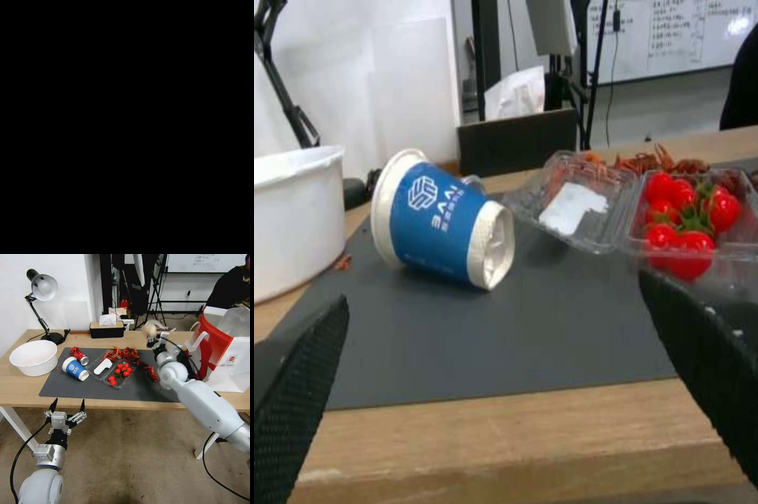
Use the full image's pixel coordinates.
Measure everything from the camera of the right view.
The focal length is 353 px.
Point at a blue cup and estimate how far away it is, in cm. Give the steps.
Pixel: (440, 220)
Edge pixels: (372, 201), (513, 234)
Apparent size = √((513 − 372)² + (234 − 201)²) = 145 px
Real size ≈ 13.1 cm
Distance from the camera = focal length × real size ÷ apparent size = 353 × 13.1 ÷ 145 = 31.9 cm
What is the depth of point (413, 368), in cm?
23.5
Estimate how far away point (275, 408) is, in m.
0.08
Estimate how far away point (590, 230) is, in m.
0.33
